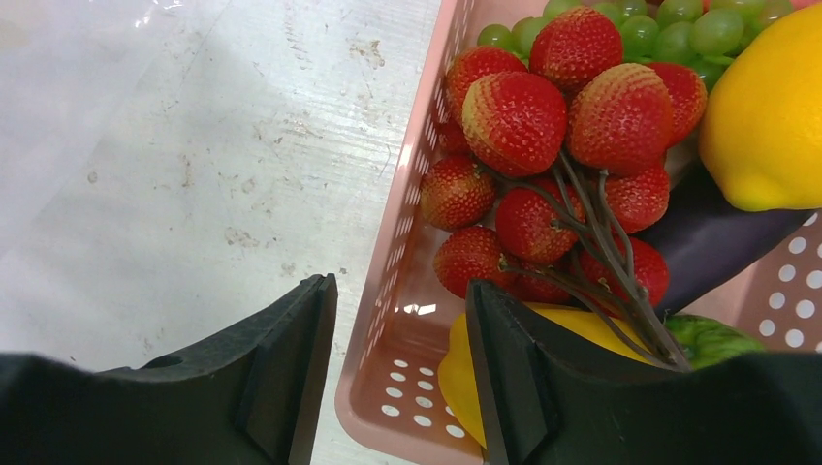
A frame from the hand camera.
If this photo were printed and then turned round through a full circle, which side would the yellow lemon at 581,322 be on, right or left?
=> right
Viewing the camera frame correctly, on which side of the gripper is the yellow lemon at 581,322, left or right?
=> right
